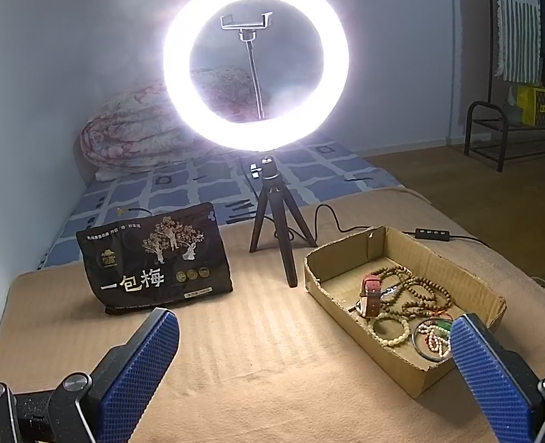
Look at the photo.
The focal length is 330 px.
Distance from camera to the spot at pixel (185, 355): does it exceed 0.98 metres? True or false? false
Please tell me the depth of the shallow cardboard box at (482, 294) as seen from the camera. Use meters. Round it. 0.38 metres
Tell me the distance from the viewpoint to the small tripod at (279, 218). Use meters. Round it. 0.53 metres
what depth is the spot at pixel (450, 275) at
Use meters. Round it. 0.43 metres
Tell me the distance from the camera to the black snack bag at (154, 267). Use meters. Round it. 0.50 metres
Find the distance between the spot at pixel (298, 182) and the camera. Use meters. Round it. 0.93 metres
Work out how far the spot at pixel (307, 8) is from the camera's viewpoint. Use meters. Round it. 0.38 metres
